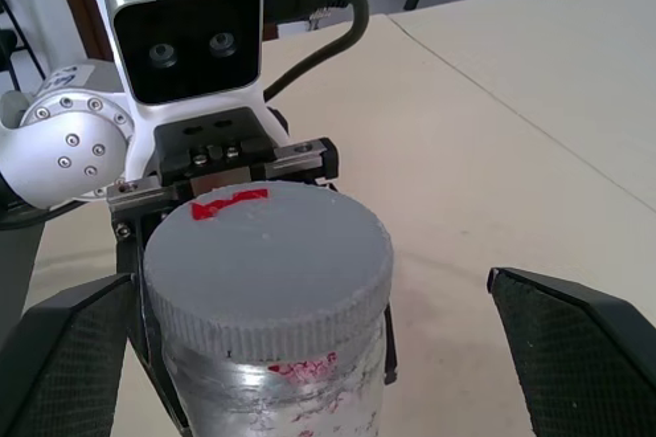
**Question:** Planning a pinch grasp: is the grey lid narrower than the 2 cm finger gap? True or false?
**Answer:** false

